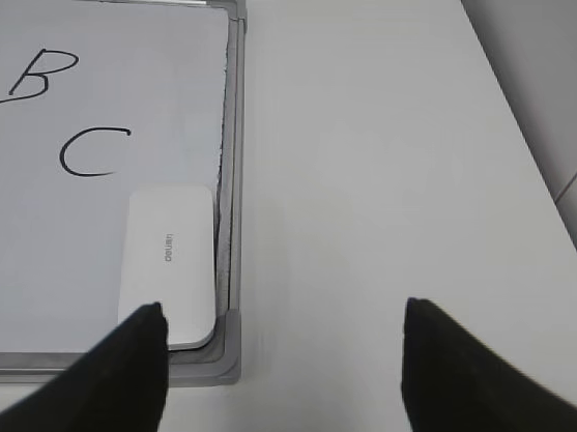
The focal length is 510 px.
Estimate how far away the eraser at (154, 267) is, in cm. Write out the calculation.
True size ≈ 5.9 cm
Edge pixels: (122, 267), (213, 267)
Apparent size = 213 − 122 = 91 px
Distance = focal length × true size ÷ apparent size = 510 × 5.9 ÷ 91 = 33.1 cm
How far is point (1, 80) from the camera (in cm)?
47.1
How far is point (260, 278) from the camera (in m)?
0.364
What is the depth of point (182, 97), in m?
0.471
